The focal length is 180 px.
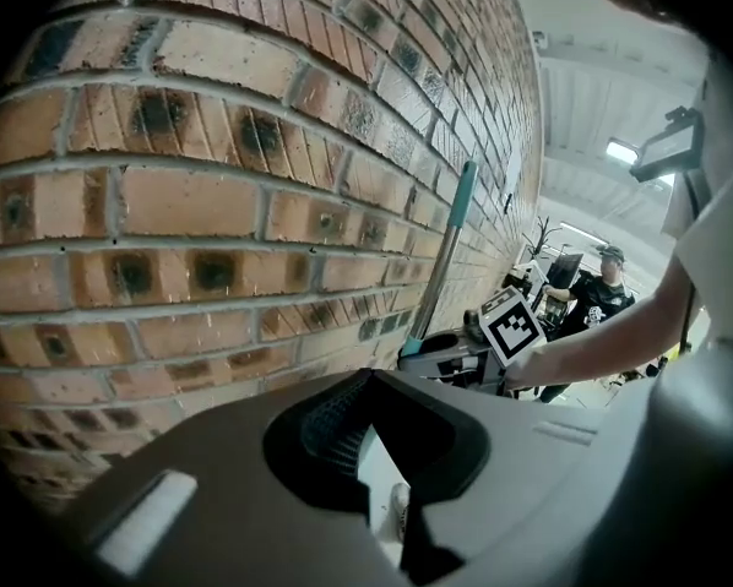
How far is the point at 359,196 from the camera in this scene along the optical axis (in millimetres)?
199

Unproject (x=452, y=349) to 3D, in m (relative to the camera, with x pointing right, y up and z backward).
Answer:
(0.115, -0.077, -0.231)

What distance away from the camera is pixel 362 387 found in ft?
0.321

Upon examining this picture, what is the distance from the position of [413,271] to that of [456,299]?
18.15 inches

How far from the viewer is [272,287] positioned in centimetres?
18.3

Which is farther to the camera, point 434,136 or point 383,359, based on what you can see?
point 383,359

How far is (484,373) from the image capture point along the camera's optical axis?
0.657 ft

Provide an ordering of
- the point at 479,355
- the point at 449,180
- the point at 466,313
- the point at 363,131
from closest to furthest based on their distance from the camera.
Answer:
the point at 363,131
the point at 479,355
the point at 466,313
the point at 449,180

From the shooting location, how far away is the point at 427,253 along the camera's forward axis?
36.7 centimetres

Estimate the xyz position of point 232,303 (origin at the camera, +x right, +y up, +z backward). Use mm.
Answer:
(-132, -11, -160)

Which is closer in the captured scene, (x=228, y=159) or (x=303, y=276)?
(x=228, y=159)

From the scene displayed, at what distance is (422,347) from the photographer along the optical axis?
29.1 cm

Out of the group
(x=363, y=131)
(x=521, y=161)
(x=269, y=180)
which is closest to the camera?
(x=269, y=180)

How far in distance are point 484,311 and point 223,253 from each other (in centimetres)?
29.7

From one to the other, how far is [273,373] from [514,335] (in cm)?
31.9

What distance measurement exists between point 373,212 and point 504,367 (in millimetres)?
255

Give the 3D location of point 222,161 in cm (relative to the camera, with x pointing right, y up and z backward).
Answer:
(-11.0, 9.9, -9.9)

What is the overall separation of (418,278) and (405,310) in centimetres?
8.2

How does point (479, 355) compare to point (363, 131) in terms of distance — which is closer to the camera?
point (363, 131)

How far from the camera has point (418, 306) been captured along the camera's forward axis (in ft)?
1.539

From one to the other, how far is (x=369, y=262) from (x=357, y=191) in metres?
0.103

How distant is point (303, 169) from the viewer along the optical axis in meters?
0.144

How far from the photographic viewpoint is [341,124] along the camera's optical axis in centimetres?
14.0
